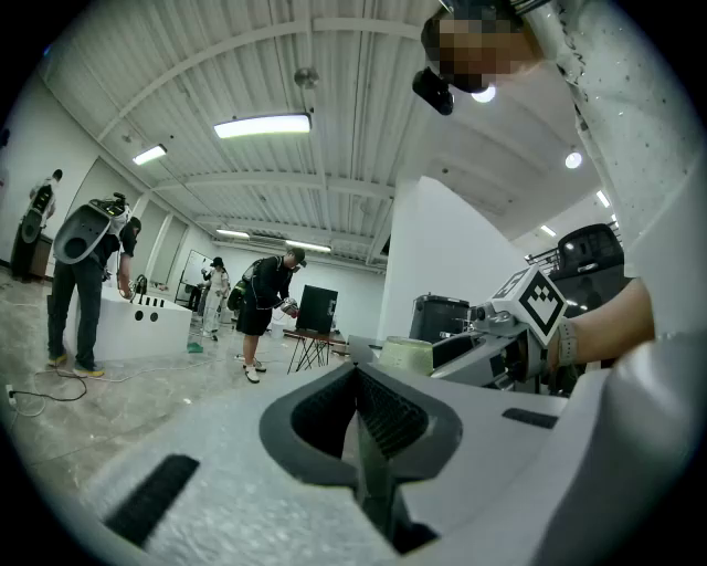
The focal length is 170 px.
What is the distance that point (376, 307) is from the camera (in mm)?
4387

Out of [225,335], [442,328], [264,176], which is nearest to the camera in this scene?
[442,328]

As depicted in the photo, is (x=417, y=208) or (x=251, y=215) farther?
(x=251, y=215)

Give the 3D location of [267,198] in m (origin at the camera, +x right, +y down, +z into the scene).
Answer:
(-1.722, -1.684, 2.941)

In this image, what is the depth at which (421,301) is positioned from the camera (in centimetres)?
175.6

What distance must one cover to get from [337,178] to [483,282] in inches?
115.17

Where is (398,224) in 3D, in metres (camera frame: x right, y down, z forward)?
(0.503, -0.640, 1.783)

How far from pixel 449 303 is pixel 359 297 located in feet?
9.526

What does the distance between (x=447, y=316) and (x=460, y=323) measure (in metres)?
0.174

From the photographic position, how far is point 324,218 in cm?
350.2

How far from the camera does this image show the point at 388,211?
101.01 inches

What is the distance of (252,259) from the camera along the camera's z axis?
4.263m

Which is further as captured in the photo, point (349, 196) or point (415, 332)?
point (349, 196)

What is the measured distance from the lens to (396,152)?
1.752 m

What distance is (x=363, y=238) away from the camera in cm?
396.4

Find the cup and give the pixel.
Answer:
(405, 357)

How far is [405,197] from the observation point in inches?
72.31

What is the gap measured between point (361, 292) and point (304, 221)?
231.3cm
